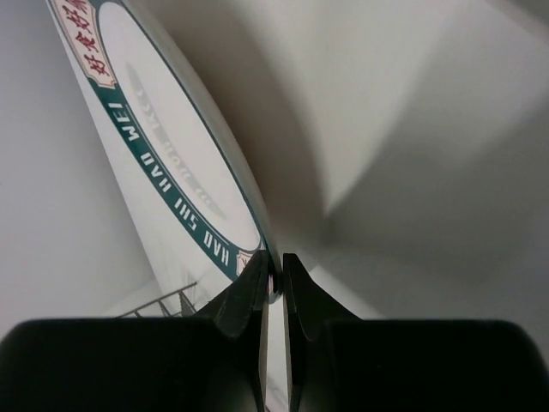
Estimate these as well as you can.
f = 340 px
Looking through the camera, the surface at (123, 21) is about 16.1 centimetres away.
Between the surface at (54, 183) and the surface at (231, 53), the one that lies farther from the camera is the surface at (54, 183).
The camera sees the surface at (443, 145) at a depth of 7.3 centimetres.
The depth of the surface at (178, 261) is 47.1 centimetres.
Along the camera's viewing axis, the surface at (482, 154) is 6.9 centimetres out.
